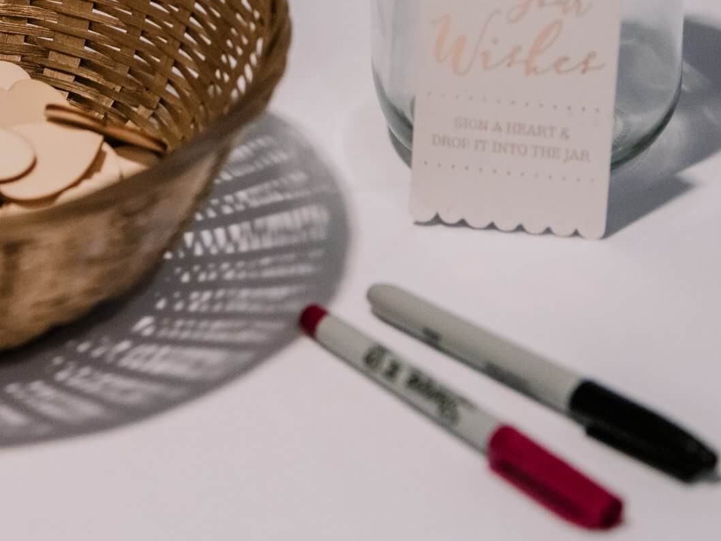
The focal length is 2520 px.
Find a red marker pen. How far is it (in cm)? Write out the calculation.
Location: (469, 426)
Opposite edges: (302, 311), (615, 524)
Apparent span = sqrt((615 - 302)^2 + (524 - 311)^2) = 379 px
True span: about 10.8 cm
Distance from the camera = focal length * true span / apparent span = 2520 * 10.8 / 379 = 71.8 cm
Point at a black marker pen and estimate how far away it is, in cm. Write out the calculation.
Location: (549, 385)
Opposite edges: (367, 291), (715, 468)
Apparent span = sqrt((715 - 367)^2 + (468 - 291)^2) = 390 px
True span: about 11.3 cm
Distance from the camera = focal length * true span / apparent span = 2520 * 11.3 / 390 = 73.0 cm
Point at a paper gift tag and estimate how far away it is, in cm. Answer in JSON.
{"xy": [519, 47], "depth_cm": 76.3}
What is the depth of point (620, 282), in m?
0.782
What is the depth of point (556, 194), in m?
0.786
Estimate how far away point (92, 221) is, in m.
0.690
